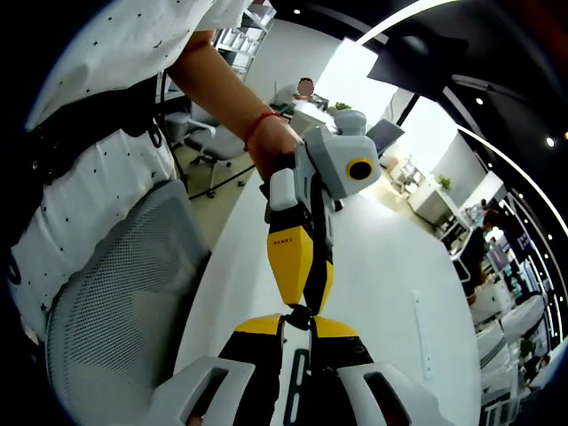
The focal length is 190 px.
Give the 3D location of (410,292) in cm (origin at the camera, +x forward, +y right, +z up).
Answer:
(49.4, 37.3, -20.6)

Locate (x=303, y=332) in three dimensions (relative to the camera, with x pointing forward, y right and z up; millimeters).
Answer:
(301, 19, -187)

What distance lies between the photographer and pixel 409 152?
154.70 inches

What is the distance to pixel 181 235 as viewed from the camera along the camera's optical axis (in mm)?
257

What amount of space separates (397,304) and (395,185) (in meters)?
4.373

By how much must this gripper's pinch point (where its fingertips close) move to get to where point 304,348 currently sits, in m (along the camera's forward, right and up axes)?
(0.154, 0.016, -0.147)

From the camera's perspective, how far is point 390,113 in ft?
10.740

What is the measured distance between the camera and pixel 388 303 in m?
0.429

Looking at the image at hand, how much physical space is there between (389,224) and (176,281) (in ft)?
2.500

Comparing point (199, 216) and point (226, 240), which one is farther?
point (199, 216)

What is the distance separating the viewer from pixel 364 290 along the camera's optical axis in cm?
42.5

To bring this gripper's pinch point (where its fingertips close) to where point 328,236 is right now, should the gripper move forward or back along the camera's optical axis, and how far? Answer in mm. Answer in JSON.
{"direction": "forward", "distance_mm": 75}

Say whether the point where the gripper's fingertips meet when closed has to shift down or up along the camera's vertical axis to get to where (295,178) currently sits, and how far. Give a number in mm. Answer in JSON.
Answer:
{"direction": "up", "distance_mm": 98}

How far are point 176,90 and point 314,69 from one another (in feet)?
9.871

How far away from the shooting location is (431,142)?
357.6 centimetres

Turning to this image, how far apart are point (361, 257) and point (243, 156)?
1.884 meters

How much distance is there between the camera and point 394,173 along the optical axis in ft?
13.587

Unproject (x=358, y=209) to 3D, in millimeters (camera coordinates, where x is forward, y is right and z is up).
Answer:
(678, 242, 67)

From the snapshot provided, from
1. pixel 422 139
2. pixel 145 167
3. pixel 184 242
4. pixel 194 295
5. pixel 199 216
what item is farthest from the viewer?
pixel 422 139

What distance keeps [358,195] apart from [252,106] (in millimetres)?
637

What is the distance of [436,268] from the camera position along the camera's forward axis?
0.683 metres

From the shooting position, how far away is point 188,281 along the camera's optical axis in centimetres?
27.9

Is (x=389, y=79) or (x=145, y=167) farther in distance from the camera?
(x=389, y=79)

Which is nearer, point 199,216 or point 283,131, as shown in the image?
point 283,131

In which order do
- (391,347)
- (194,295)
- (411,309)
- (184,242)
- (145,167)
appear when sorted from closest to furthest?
(145,167) → (184,242) → (194,295) → (391,347) → (411,309)

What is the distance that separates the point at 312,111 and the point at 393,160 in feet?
10.505

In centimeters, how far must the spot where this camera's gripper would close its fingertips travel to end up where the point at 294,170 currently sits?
10.7
